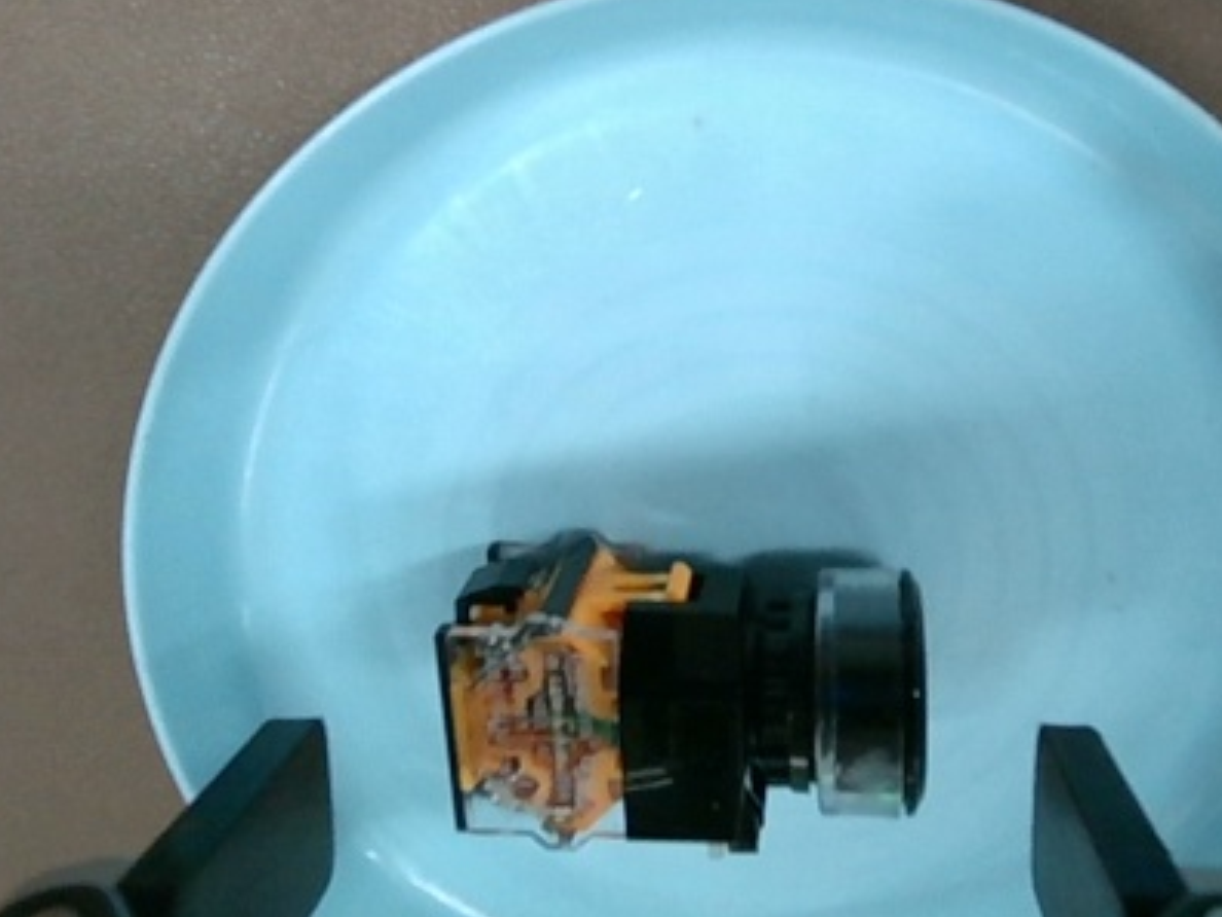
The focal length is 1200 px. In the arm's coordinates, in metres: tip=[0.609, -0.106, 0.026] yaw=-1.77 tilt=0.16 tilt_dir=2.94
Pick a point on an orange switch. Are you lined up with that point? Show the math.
Orange switch: at (680, 686)
Spot straight below the gripper: (681, 789)
Offset right in the picture ≈ 0.001 m
Offset up in the picture ≈ 0.015 m
Picture right, in the arm's axes = (cos(yaw), sin(yaw)) = (cos(-1.77), sin(-1.77)) = (-0.198, -0.980)
Picture up, in the arm's axes = (-sin(yaw), cos(yaw)) = (0.980, -0.198)
Move = offset right × picture right + offset up × picture up = 0.001 × (-0.198, -0.980) + 0.015 × (0.980, -0.198) = (0.015, -0.004) m
Target = tip + move = (0.609, -0.106) + (0.015, -0.004) = (0.624, -0.110) m
Length of the move = √(0.015² + (-0.004)²) = 0.016 m
Lined up (within 0.02 m)? 0.016 < 0.02, so yes
